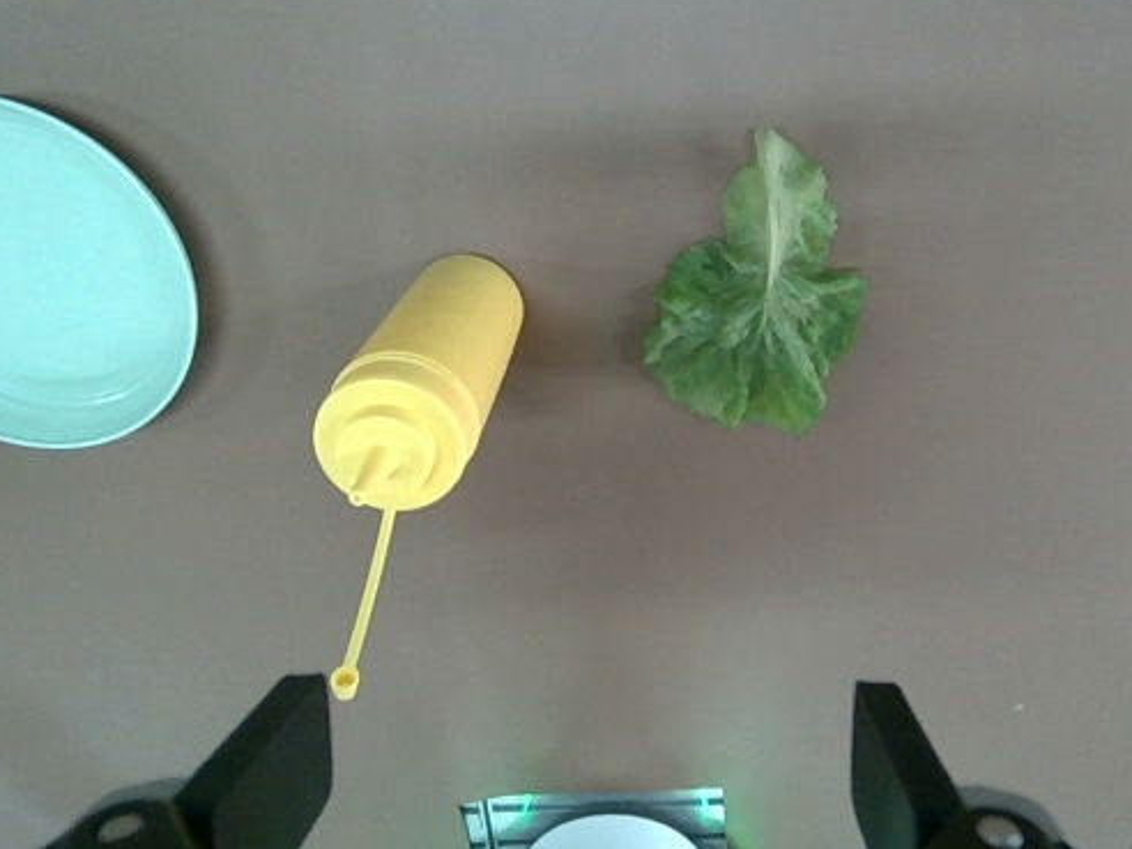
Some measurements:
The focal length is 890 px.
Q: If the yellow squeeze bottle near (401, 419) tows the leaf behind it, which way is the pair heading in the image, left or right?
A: left
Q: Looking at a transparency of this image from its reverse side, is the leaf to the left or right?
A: left
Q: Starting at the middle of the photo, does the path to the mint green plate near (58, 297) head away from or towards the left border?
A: towards
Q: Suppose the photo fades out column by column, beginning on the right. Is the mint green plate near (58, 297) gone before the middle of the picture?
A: no
